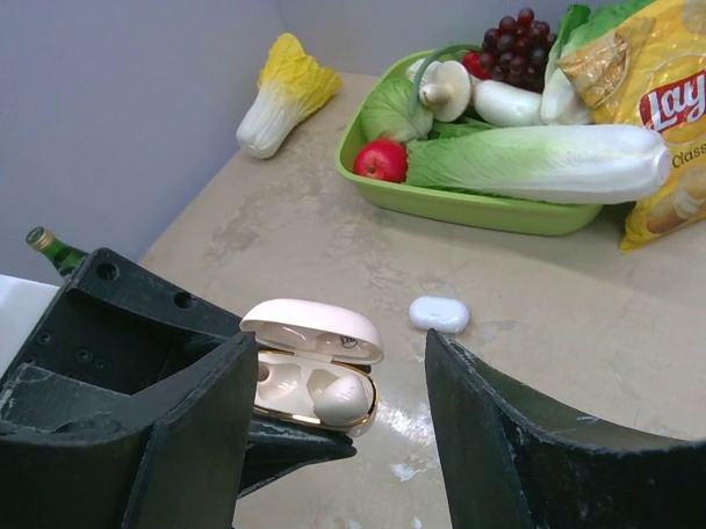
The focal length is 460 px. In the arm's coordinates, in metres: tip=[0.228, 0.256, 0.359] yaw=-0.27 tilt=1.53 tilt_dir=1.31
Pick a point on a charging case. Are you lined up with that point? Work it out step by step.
Charging case: at (315, 337)
Where the gripper would land if lowered vertically: (354, 363)
Gap right in the picture ≈ -0.011 m
Gap up in the picture ≈ 0.007 m
Picture right, in the arm's axes = (cos(yaw), sin(yaw)) = (cos(-0.27), sin(-0.27)) = (0.964, -0.267)
Picture up, in the arm's axes = (-sin(yaw), cos(yaw)) = (0.267, 0.964)
Move = gap right * picture right + gap up * picture up = -0.011 * (0.964, -0.267) + 0.007 * (0.267, 0.964) = (-0.009, 0.010) m
Target = tip + move = (0.228, 0.256) + (-0.009, 0.010) = (0.219, 0.266) m
Distance to move = sqrt((-0.009)^2 + 0.010^2) = 0.013 m
Lined up (within 0.02 m)? 0.013 < 0.02, so yes
